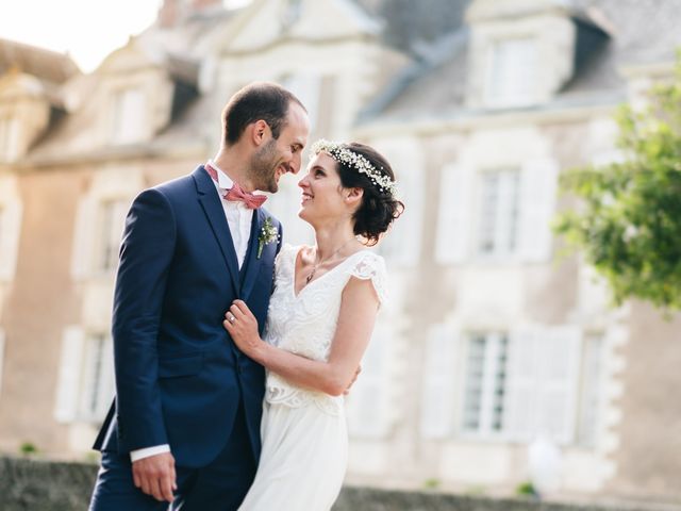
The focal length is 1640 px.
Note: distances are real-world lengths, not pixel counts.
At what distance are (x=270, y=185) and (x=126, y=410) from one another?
91cm

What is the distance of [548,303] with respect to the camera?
24453 millimetres

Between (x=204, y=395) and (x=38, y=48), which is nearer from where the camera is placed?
(x=204, y=395)

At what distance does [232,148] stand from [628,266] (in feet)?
30.5

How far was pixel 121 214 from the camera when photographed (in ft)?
106

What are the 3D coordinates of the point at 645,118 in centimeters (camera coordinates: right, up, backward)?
(275, 123, -1477)

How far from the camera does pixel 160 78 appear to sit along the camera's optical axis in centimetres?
3272

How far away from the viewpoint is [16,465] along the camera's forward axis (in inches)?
360

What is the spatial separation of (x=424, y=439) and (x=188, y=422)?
67.7ft

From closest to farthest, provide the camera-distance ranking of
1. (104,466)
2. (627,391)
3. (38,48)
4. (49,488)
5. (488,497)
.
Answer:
(104,466)
(49,488)
(488,497)
(627,391)
(38,48)

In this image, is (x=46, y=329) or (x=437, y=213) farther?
(x=46, y=329)

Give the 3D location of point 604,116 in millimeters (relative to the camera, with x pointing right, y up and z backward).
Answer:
(3930, 2064, -24375)

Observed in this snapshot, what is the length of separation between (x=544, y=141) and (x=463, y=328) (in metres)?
3.16

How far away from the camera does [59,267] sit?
108ft

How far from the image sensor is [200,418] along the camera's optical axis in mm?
5105

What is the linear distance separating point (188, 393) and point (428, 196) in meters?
21.5

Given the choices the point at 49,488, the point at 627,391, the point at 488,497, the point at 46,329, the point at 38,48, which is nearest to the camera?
the point at 49,488

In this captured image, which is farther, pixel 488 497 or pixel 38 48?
pixel 38 48

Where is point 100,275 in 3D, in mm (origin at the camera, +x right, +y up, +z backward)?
(-4662, -382, -31859)

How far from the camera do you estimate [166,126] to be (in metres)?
32.6

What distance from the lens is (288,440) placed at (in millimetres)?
5344

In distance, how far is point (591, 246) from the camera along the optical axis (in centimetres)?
1439

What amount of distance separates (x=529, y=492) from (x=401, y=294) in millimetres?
7077
